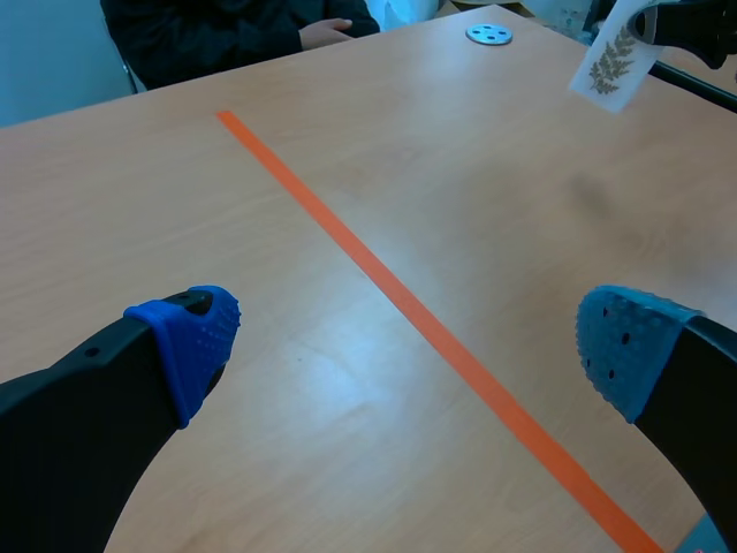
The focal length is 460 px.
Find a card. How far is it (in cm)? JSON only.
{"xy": [607, 65], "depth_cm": 41.5}
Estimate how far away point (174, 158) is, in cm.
48.5
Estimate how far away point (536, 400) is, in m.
0.33
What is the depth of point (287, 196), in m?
0.46
